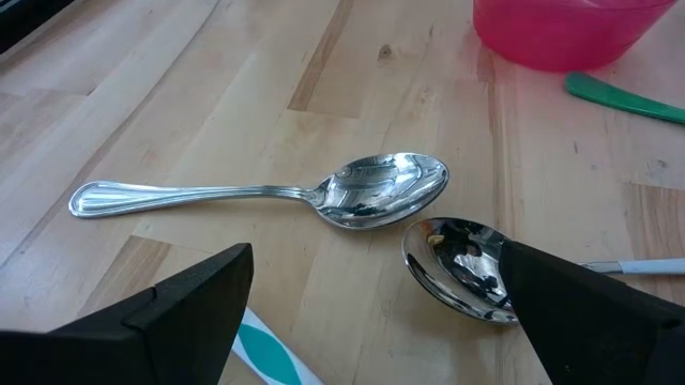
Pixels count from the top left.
Q1. If the photo is revealed on screen with an upward wipe, which of the polished steel spoon at pixel column 377, row 191 or the green handle at pixel column 585, row 87 shows up first?
A1. The polished steel spoon.

Q2. Sweeping the gripper from the image's right edge toward its left edge, which object does it meet first, the polished steel spoon at pixel column 377, row 191 or the green handle at pixel column 585, row 87?
A2. The green handle.

Q3. If a cursor that belongs on the polished steel spoon at pixel column 377, row 191 sat on the green handle at pixel column 585, row 87 instead, which way would it be off, right or left?
A3. Right.

Q4. For a narrow frame that holds only half the photo, left or right, which half should go in so the pink bowl at pixel column 554, row 35 is excluded?
A4. Left.

Q5. Which way, right or left, is the wrong direction to pan the camera to centre the pink bowl at pixel column 554, row 35?
A5. Left.

